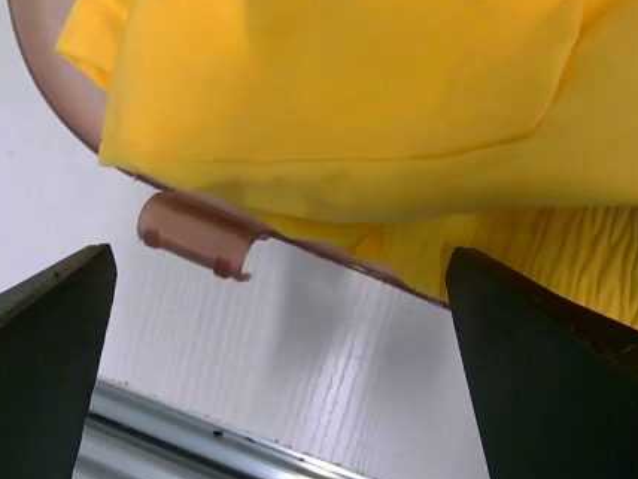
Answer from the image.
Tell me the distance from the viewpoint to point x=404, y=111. 12.4cm.
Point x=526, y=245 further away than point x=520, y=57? Yes.
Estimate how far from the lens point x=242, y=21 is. 14.3cm.
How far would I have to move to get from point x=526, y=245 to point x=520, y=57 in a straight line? 5.6cm.
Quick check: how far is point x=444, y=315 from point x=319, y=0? 18.8cm.
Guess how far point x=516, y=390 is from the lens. 11.1cm.
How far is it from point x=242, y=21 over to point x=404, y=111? 5.1cm.
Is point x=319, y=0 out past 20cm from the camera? No.
